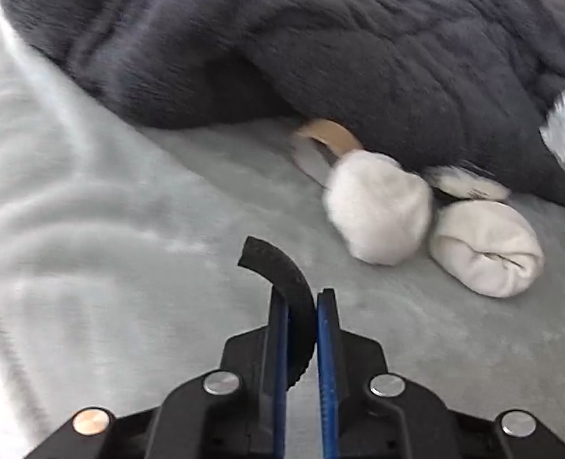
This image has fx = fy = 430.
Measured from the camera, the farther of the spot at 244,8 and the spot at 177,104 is the spot at 177,104.
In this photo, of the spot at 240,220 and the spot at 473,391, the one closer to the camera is the spot at 473,391.
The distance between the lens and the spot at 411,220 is 232 mm.
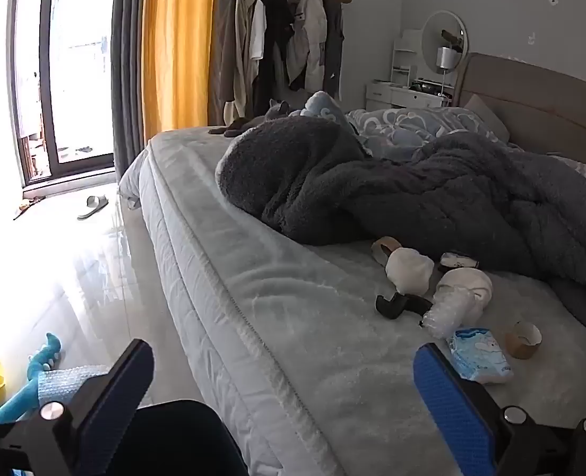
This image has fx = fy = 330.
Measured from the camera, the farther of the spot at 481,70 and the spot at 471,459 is the spot at 481,70.
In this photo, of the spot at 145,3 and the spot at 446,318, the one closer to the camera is the spot at 446,318.
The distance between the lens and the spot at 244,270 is 421 mm.
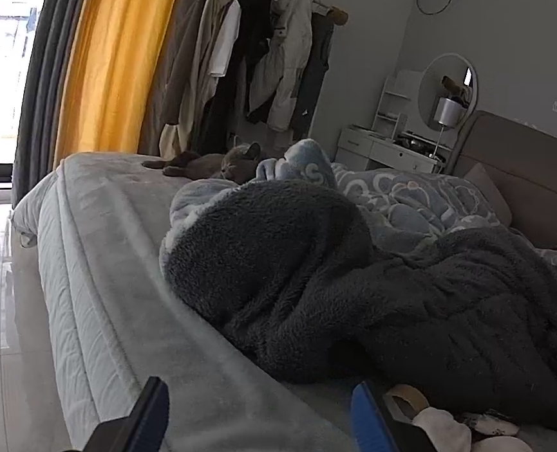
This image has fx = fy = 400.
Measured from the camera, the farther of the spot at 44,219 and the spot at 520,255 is the spot at 44,219.
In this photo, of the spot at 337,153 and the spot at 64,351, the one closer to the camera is the spot at 64,351.
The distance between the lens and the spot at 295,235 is 397 mm.
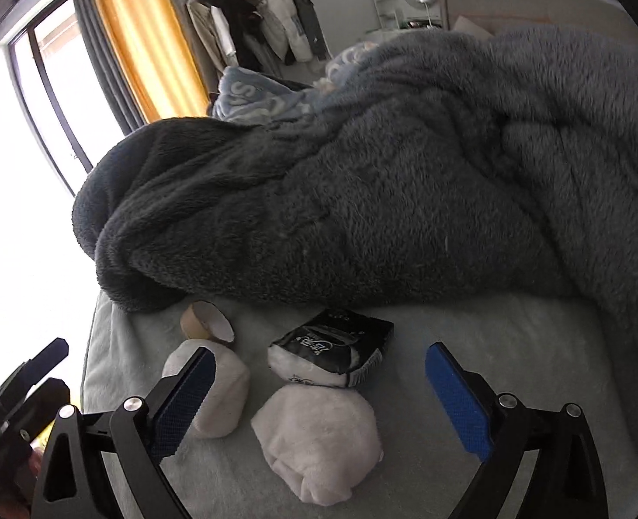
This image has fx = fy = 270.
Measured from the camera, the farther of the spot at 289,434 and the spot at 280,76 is the spot at 280,76.
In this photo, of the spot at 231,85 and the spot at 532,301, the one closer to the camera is the spot at 532,301.
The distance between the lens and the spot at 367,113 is 205 mm.
